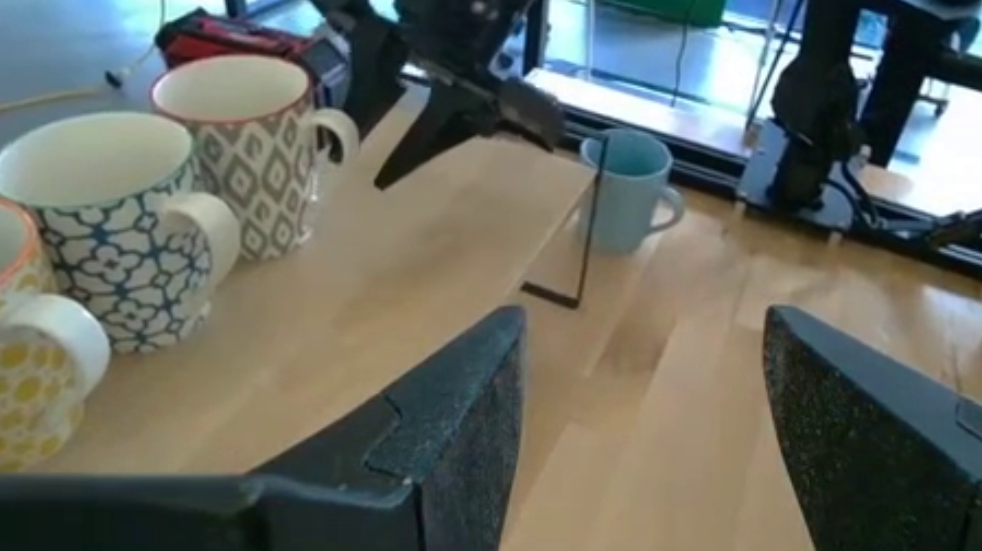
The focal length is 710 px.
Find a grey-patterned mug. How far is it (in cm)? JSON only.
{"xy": [237, 99], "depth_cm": 39.6}
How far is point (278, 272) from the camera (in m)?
0.437
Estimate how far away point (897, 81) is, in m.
1.108
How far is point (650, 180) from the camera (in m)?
0.658
